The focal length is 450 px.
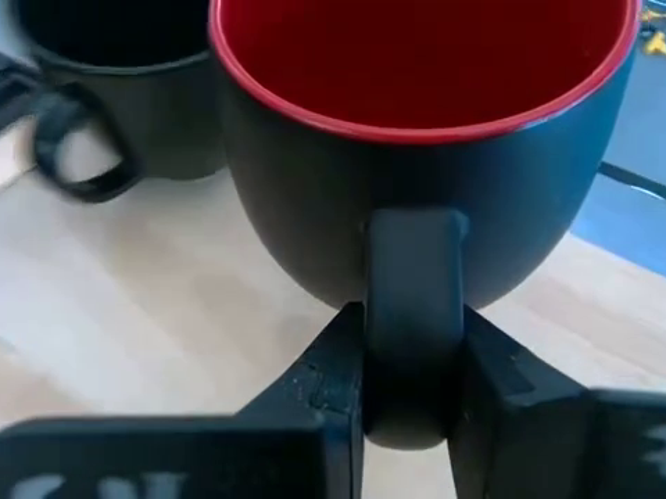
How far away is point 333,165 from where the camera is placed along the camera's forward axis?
89 millimetres

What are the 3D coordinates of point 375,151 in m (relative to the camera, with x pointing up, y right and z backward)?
(0.018, 0.008, -0.084)

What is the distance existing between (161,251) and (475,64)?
179 mm

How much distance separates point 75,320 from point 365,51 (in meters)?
0.180

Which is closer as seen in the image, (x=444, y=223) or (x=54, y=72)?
(x=444, y=223)

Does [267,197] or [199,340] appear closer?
[267,197]

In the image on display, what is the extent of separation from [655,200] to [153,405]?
142.5cm

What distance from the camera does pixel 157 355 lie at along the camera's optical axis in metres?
0.212

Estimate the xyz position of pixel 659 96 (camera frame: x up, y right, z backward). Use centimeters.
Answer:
(49.9, 106.2, -141.6)

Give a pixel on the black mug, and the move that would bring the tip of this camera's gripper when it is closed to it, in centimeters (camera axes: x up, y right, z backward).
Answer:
[113,83], offset (8.7, -10.5, -7.9)

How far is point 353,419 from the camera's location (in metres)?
0.062

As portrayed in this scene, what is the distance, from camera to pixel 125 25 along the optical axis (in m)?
0.251

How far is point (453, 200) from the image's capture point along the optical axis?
89mm

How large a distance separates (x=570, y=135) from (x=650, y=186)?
1.438m

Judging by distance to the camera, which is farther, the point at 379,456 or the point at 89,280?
the point at 89,280

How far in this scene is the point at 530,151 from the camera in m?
0.086

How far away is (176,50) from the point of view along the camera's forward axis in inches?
10.18

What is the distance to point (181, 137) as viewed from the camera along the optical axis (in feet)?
0.705
